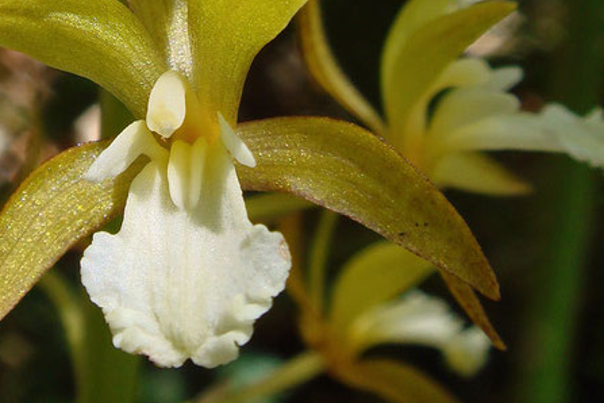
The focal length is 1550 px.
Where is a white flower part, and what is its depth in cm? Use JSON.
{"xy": [184, 268], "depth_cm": 7.6}
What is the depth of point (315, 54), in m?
0.09
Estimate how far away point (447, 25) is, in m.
0.08
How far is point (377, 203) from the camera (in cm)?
7.7
